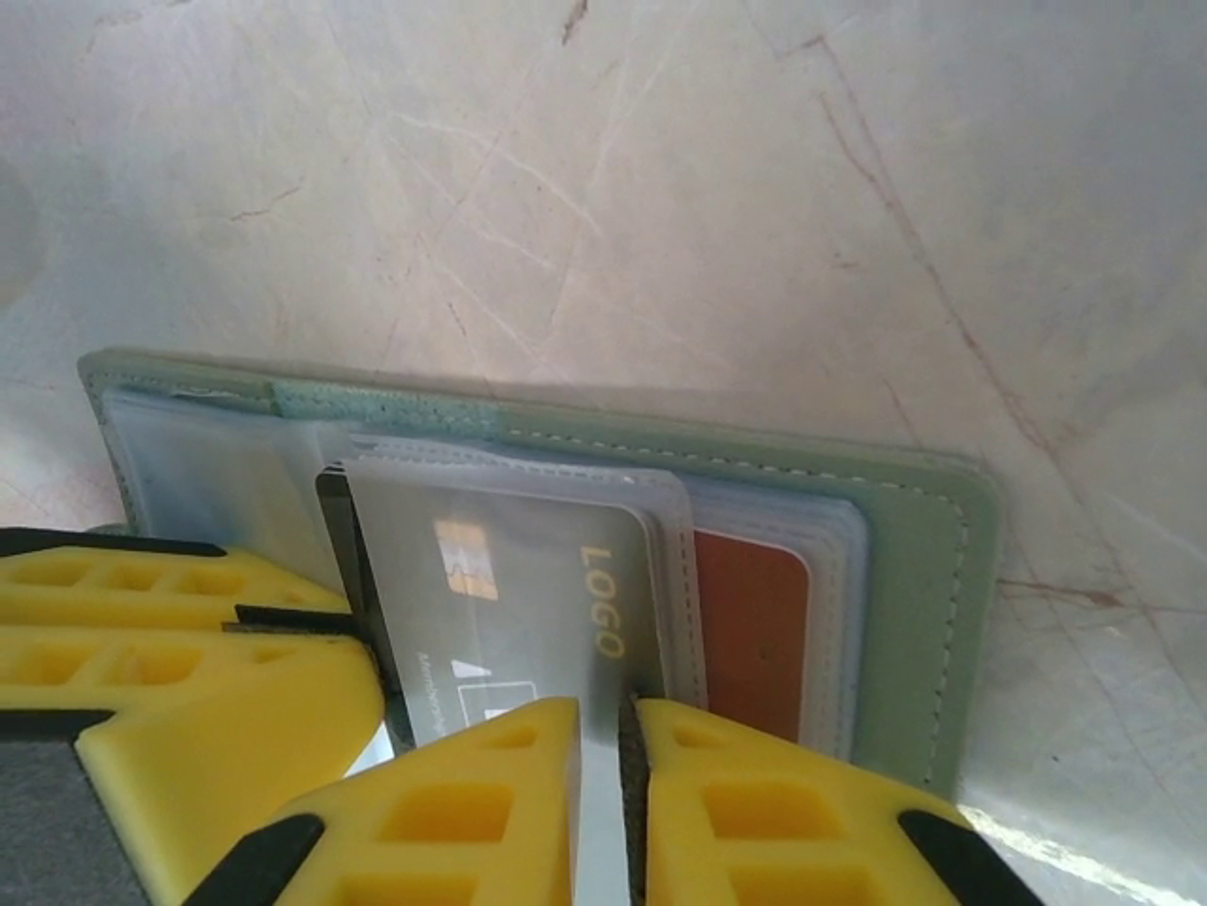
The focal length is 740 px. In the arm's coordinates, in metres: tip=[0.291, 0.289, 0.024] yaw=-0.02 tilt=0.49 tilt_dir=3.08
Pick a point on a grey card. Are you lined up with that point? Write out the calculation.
Grey card: pixel (519, 586)
Where the gripper would land: (621, 712)
Gap right in the picture: about -0.014 m
Gap up in the picture: about 0.016 m
Picture right, in the arm's axes = (cos(yaw), sin(yaw)) = (cos(-0.02), sin(-0.02)) = (1.000, -0.020)
Picture up, in the arm's axes = (-sin(yaw), cos(yaw)) = (0.020, 1.000)
Move = gap right * picture right + gap up * picture up = -0.014 * (1.000, -0.020) + 0.016 * (0.020, 1.000) = (-0.014, 0.016) m
New position = tip + move = (0.291, 0.289) + (-0.014, 0.016) = (0.277, 0.305) m
Length of the move = sqrt((-0.014)^2 + 0.016^2) = 0.021 m
Lined up (within 0.02 m)? 0.021 >= 0.02, so no
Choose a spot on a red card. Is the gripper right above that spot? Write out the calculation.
Red card: pixel (751, 633)
Where the gripper would land: (621, 712)
Gap right in the picture: about 0.015 m
Gap up in the picture: about 0.015 m
Picture right, in the arm's axes = (cos(yaw), sin(yaw)) = (cos(-0.02), sin(-0.02)) = (1.000, -0.020)
Picture up, in the arm's axes = (-sin(yaw), cos(yaw)) = (0.020, 1.000)
Move = gap right * picture right + gap up * picture up = 0.015 * (1.000, -0.020) + 0.015 * (0.020, 1.000) = (0.015, 0.015) m
New position = tip + move = (0.291, 0.289) + (0.015, 0.015) = (0.306, 0.304) m
Length of the move = sqrt(0.015^2 + 0.015^2) = 0.021 m
Lined up (within 0.02 m)? 0.021 >= 0.02, so no
